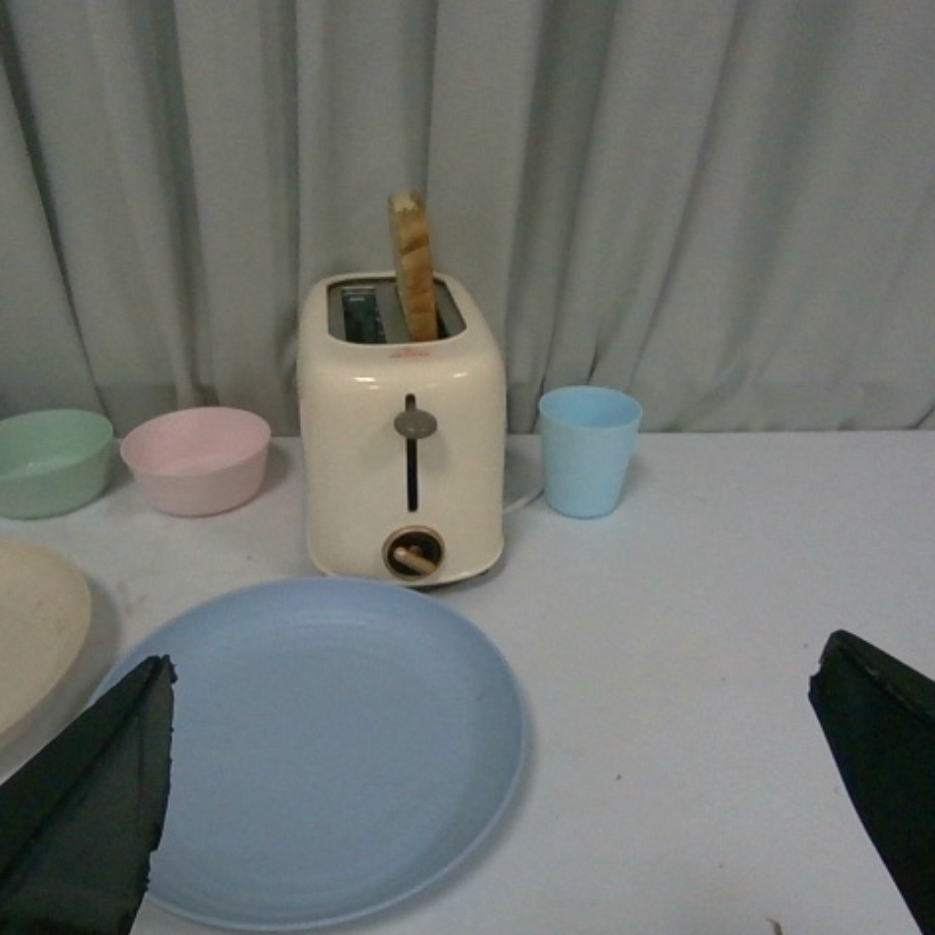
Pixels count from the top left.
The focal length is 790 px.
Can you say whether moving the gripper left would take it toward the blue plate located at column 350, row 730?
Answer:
Yes
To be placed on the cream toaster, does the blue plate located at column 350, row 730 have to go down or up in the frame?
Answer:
Up
